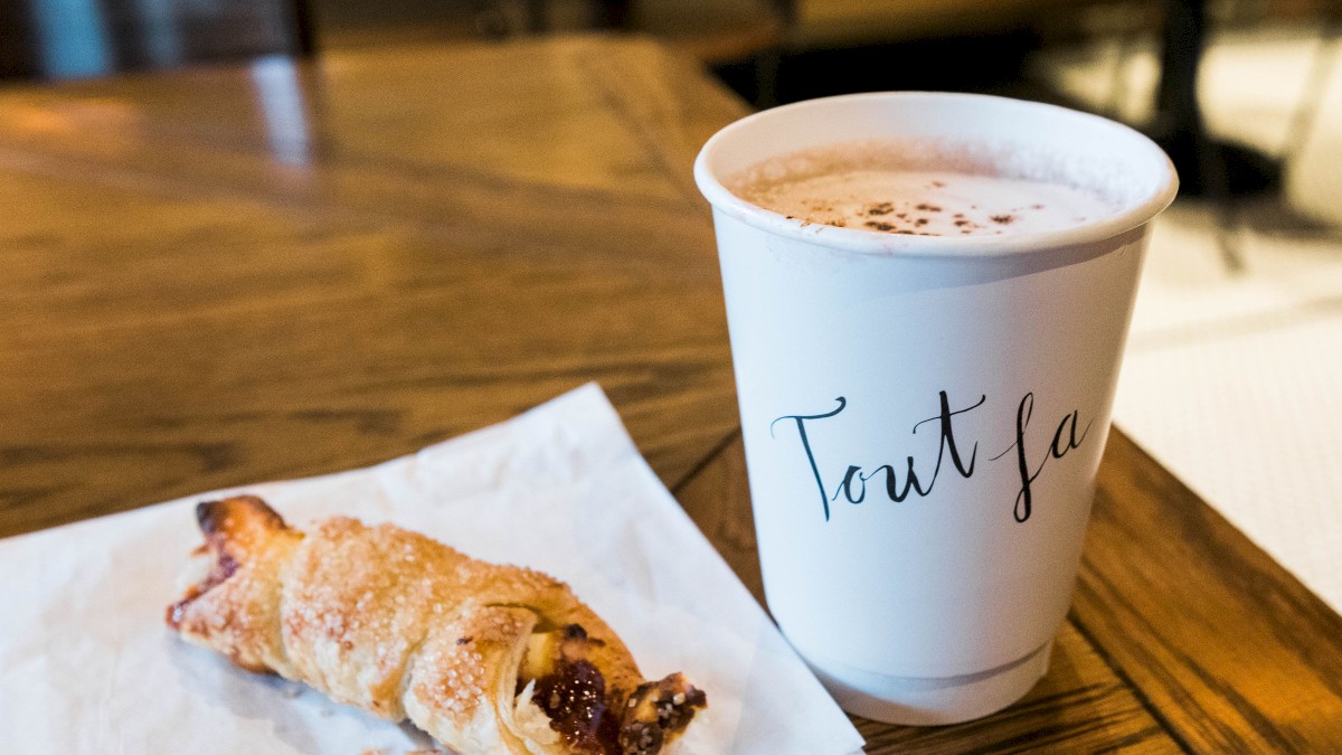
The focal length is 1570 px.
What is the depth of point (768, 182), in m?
0.329
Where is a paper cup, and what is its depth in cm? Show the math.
Location: (926, 399)
Endpoints: (905, 722), (953, 98)
Apparent size = √((953 - 905)² + (722 - 98)²) = 626 px
True size ≈ 11.6 cm
Depth = focal length × true size / apparent size = 1570 × 11.6 / 626 = 29.1 cm
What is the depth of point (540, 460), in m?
0.394
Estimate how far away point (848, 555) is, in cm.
30.1
